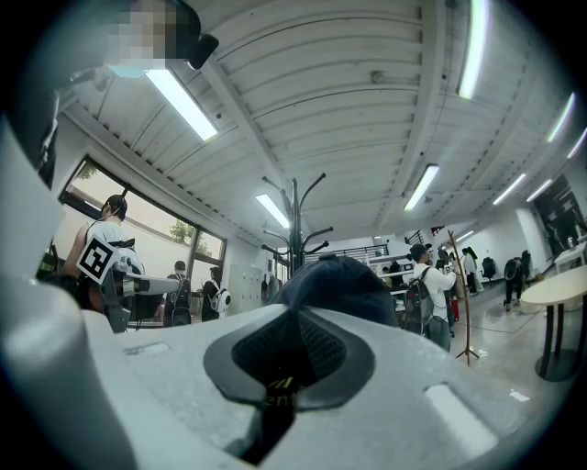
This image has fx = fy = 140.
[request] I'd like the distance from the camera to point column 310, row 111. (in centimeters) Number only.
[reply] 115.7
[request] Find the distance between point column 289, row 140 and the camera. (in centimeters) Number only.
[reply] 149.6
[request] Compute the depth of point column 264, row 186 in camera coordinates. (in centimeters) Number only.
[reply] 225.3
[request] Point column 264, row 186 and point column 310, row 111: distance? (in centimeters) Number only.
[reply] 137.5
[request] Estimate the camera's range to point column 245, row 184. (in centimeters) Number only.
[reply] 216.4
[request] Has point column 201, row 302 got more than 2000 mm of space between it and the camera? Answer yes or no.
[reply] yes
